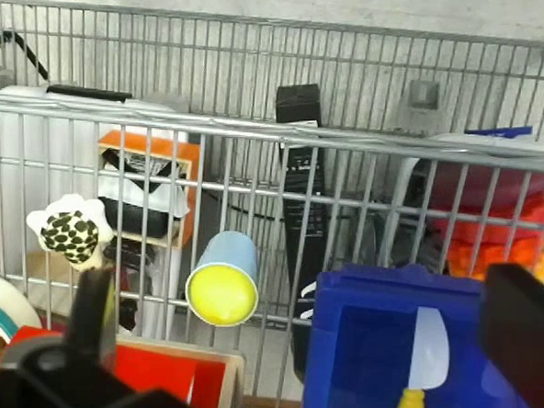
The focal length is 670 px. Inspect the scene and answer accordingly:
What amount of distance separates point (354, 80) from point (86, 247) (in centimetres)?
72.6

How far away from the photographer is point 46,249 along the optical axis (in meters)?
0.493

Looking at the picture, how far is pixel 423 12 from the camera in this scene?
3.674 ft

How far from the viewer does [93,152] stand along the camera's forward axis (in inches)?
34.29

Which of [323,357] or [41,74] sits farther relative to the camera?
[41,74]

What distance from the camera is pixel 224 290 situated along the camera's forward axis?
1.435ft

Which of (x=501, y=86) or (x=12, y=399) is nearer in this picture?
(x=12, y=399)

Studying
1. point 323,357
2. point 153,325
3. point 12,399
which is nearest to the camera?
point 12,399

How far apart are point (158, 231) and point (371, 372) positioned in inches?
17.75

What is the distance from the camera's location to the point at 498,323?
161 mm

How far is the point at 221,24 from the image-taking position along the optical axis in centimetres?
111.2

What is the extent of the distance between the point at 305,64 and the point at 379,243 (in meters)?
0.315

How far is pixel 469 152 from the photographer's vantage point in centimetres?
48.6

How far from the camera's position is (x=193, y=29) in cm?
112.1

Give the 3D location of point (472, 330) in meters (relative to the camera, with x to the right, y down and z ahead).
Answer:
(0.139, 0.089, 0.497)

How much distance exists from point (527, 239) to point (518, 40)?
333 millimetres

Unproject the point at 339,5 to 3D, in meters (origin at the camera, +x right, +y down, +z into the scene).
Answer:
(0.105, -0.319, 1.122)

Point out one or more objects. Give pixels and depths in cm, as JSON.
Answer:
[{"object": "knife", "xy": [429, 354], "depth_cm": 51.0}, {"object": "shelf", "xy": [235, 129], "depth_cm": 48.7}, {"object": "cup", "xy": [225, 277], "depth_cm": 43.8}]
